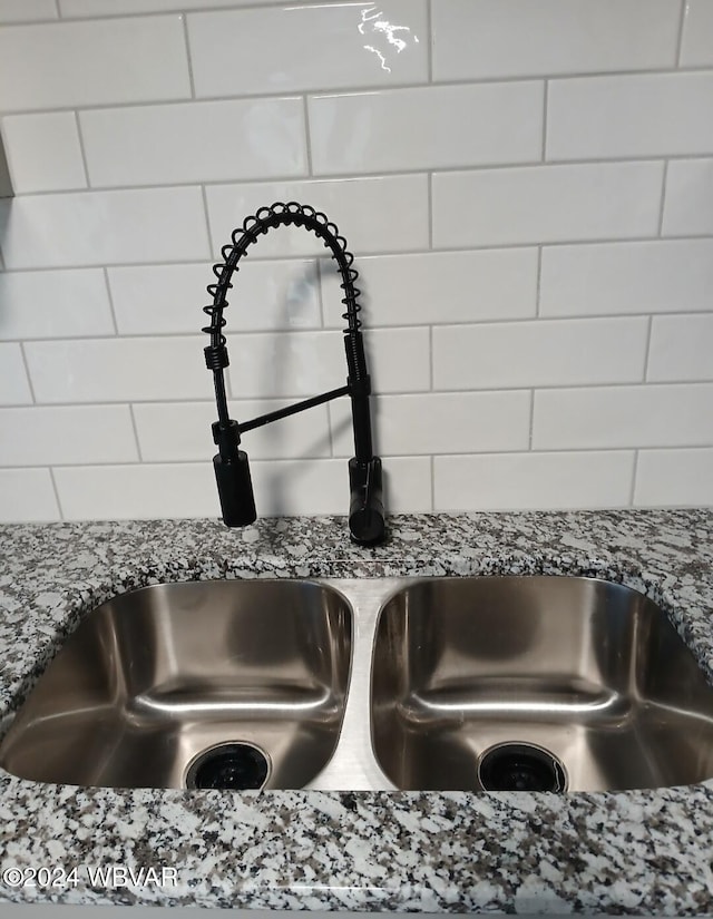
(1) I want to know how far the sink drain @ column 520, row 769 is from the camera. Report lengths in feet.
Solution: 4.1 feet
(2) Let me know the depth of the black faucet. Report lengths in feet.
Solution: 4.2 feet
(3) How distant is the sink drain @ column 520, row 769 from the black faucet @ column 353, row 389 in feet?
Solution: 1.7 feet
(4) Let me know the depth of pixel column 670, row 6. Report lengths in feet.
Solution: 3.9 feet
